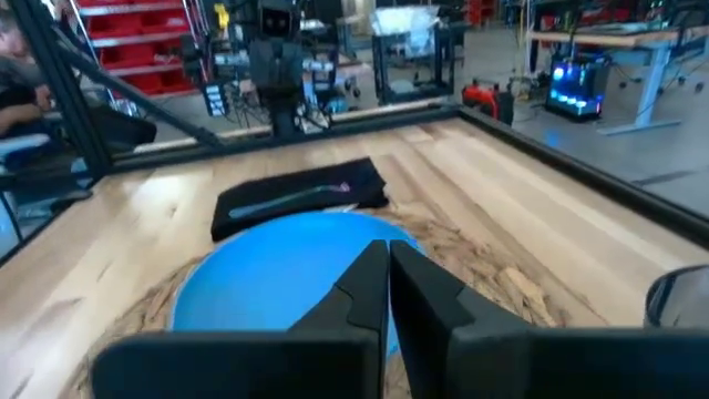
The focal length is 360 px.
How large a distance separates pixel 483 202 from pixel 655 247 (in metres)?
0.17

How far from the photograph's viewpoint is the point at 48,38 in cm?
57.6

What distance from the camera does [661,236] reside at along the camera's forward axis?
34.1 cm

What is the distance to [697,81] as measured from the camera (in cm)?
331.2

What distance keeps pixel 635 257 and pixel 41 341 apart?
20.89 inches

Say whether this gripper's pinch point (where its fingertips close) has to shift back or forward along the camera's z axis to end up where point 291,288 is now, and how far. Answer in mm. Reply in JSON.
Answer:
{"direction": "forward", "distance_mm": 203}

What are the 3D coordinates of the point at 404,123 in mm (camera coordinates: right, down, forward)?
(110, -160, 757)

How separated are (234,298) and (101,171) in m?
0.56

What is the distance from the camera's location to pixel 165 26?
411.3cm

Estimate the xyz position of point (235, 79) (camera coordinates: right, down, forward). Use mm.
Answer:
(-183, -187, 555)

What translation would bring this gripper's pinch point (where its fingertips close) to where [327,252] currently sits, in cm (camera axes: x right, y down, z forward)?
(-3.5, 3.2, 23.5)

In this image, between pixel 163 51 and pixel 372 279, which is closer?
pixel 372 279

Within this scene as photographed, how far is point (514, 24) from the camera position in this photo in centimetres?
481.7

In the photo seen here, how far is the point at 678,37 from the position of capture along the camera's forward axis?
2.56 metres

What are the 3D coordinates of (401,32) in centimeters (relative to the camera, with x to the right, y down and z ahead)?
(53.5, -183.6, 392.8)

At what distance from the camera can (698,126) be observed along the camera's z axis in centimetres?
270.7

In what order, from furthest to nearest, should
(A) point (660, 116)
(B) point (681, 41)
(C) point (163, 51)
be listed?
(C) point (163, 51), (A) point (660, 116), (B) point (681, 41)

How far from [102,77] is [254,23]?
30.2 cm

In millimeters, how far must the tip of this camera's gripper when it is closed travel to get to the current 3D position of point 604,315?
247

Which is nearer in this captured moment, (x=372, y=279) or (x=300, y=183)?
(x=372, y=279)

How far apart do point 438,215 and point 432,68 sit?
4.08 m

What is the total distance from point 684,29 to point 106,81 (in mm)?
3593

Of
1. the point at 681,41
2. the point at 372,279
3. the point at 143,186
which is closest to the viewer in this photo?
the point at 372,279

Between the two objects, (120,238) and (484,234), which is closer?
(484,234)

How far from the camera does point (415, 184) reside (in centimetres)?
50.1

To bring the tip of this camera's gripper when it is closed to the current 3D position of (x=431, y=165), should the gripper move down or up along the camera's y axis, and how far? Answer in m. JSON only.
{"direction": "up", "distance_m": 0.071}

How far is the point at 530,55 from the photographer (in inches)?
156.68
